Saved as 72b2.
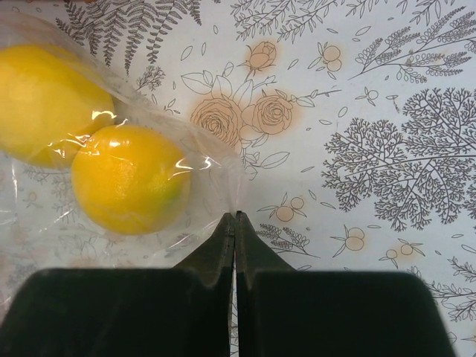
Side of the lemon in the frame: left.
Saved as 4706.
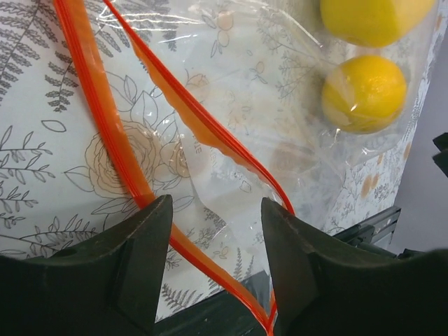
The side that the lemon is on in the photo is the right.
